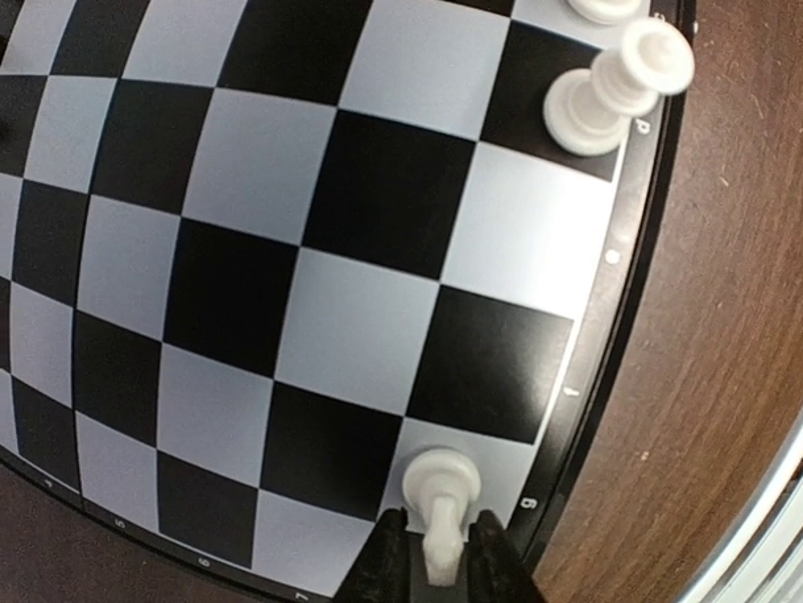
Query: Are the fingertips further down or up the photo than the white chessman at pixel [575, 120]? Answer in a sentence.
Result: The fingertips are further down in the photo.
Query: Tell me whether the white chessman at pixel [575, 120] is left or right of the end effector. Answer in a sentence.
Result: The white chessman at pixel [575, 120] lies to the gripper's right.
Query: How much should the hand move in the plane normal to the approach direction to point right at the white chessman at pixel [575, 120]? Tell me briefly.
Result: You'd move 0.027 metres right and 0.086 metres up.
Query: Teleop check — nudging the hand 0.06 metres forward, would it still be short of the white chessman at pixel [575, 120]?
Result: Nope.
